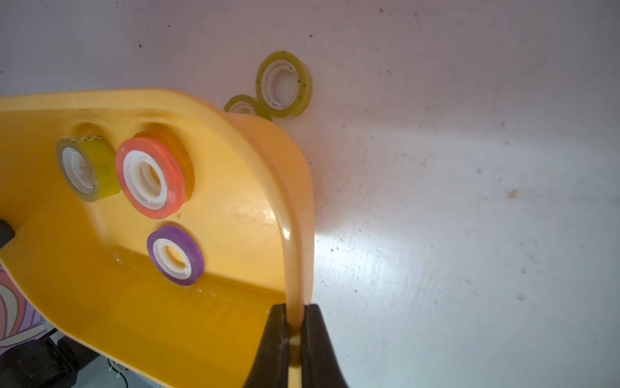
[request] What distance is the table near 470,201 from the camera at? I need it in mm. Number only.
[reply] 168
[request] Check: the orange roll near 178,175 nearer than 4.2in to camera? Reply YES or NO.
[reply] NO
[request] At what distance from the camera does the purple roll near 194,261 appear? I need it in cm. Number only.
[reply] 18.5
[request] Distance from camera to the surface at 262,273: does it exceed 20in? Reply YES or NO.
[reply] NO
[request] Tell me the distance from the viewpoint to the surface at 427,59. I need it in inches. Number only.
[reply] 6.3
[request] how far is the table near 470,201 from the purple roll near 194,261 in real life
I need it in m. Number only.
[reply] 0.228
